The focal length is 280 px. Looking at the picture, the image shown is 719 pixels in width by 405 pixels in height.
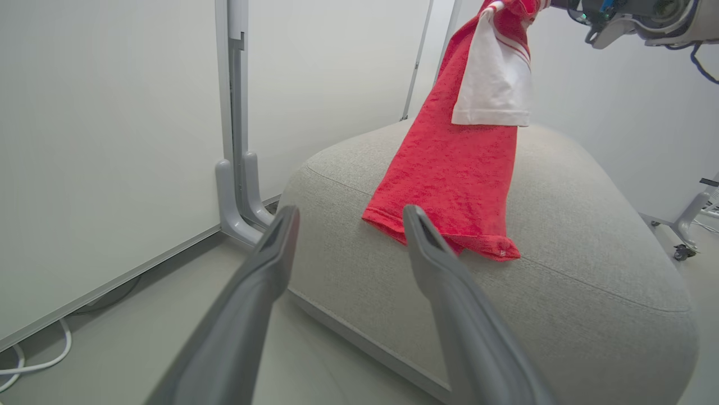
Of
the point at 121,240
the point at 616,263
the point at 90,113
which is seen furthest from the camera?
the point at 121,240

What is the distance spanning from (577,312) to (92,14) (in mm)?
676

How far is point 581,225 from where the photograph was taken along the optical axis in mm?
326

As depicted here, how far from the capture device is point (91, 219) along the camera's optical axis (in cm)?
41.8

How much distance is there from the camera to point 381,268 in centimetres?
36.1

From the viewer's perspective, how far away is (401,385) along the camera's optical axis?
480 millimetres

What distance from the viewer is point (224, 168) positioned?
2.018 feet

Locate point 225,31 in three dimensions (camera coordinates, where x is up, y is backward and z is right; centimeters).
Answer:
(31.0, -51.0, -25.4)

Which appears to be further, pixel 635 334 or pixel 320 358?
pixel 320 358

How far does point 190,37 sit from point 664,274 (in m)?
0.74

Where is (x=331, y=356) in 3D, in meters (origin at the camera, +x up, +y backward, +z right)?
(-0.303, -0.509, -0.053)

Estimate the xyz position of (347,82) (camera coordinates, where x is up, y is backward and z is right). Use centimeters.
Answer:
(38.3, -94.1, -3.9)

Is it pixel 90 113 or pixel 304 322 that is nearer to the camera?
pixel 90 113

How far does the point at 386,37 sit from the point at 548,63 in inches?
26.65

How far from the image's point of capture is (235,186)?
0.68 m

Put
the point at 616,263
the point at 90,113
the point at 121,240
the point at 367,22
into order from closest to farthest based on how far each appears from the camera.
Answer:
the point at 616,263, the point at 90,113, the point at 121,240, the point at 367,22

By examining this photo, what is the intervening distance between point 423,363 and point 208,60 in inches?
24.49

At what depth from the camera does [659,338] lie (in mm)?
245

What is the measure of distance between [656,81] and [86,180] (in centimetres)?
164.2

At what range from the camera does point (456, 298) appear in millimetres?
63

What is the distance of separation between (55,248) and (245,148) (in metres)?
0.38

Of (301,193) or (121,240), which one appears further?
(121,240)

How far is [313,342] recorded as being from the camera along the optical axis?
1.730 ft
